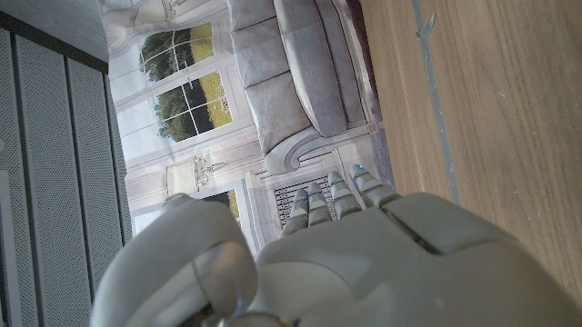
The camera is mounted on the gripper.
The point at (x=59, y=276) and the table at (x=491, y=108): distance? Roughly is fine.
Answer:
Around 64 inches.
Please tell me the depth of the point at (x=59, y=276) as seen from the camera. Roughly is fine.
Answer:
Around 39 inches.
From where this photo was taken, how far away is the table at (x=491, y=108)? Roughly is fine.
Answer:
Around 8 inches.
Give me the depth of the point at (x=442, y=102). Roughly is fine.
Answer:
Around 11 inches.
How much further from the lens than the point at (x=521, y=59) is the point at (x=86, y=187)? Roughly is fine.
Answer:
Around 39 inches.
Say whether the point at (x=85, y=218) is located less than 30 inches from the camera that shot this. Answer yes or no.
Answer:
No.
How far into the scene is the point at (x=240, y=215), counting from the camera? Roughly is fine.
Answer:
Around 24 inches.
